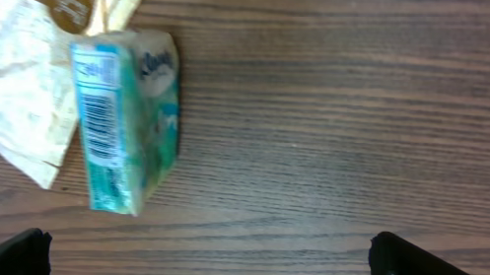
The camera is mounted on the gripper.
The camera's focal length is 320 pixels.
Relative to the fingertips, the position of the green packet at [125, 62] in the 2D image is higher.
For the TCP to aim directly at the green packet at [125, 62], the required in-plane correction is 1.3 inches left and 1.8 inches up.
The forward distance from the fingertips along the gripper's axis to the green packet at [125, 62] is 1.6 inches.
